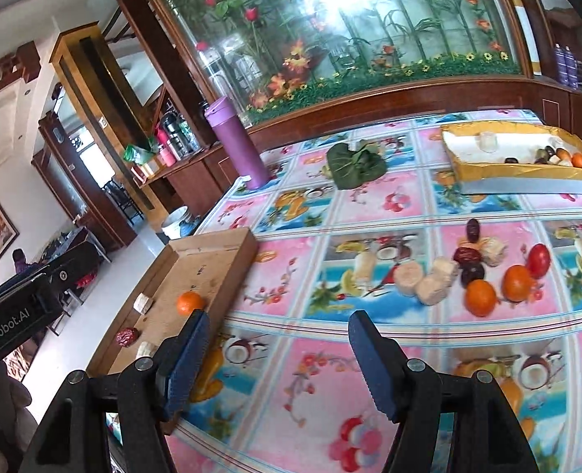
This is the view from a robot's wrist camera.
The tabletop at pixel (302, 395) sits 18.7 centimeters from the camera.
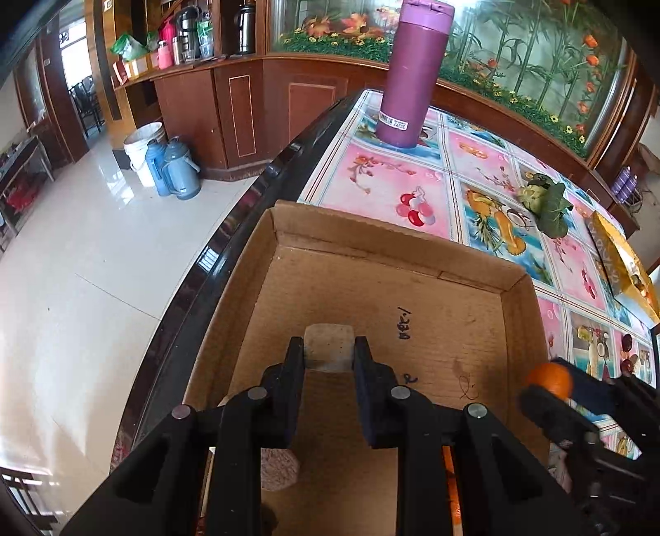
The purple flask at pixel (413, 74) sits 21.4 centimeters from the camera.
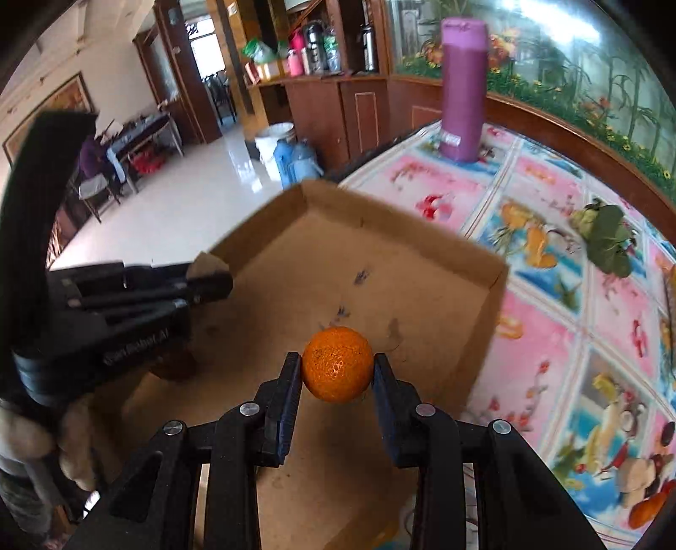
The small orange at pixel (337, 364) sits 10.8 centimeters from the camera.
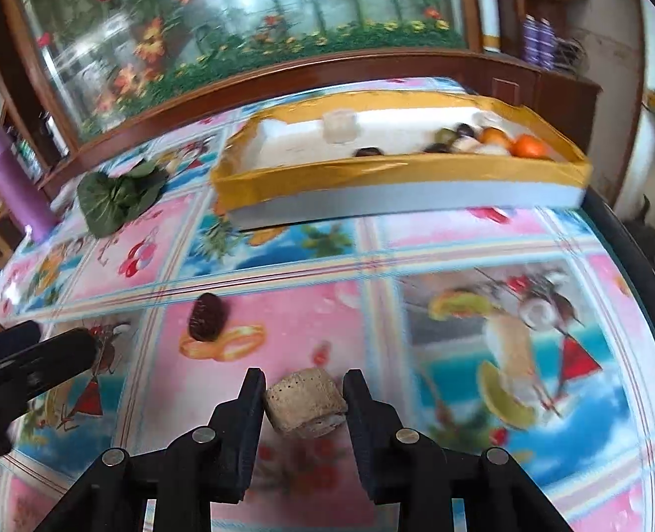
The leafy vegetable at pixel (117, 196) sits 27.9 centimeters from the camera.
